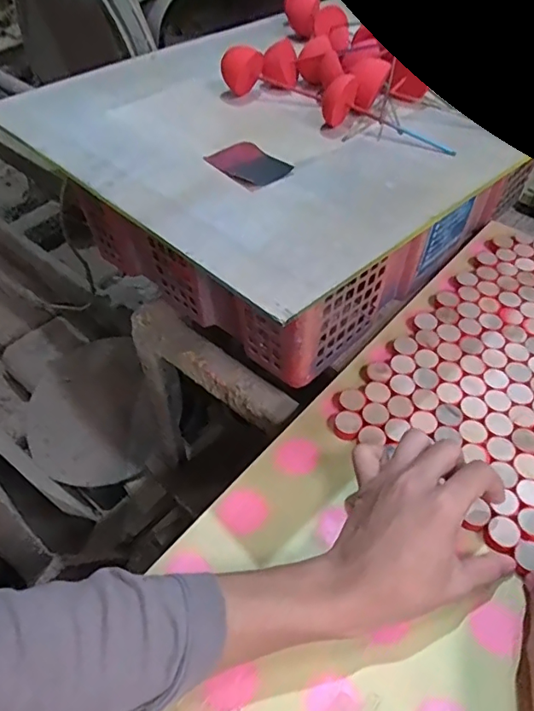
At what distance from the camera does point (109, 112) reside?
463 millimetres

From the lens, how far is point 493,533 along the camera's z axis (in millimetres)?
379

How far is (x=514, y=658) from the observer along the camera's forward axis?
1.104 feet

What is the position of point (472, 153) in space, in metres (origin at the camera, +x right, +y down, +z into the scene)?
(0.153, -0.151, 0.398)

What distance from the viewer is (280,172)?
0.386 m

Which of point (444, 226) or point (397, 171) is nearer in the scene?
point (397, 171)

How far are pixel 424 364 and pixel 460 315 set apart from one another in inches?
2.95

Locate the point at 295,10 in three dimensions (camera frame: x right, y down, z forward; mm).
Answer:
(31, -377, 582)

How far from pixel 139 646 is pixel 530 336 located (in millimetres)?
412

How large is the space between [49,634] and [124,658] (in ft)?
0.132

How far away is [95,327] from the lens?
1.328 metres

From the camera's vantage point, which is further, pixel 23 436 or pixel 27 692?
pixel 23 436

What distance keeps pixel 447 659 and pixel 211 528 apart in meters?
0.177

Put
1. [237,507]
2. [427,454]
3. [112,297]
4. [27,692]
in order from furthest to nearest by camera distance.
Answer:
[112,297] > [237,507] > [427,454] > [27,692]

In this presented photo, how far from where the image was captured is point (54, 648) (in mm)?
268

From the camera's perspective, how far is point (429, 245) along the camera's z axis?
50.8 cm

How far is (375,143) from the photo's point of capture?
41.8cm

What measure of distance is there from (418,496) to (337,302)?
0.542 feet

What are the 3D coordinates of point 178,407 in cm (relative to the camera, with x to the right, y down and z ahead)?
(-17.8, 10.6, 107.7)

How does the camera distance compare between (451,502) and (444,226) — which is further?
(444,226)

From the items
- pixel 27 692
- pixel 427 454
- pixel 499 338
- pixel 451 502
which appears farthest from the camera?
pixel 499 338

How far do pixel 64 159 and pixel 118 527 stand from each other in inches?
29.49

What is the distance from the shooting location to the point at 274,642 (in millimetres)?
309
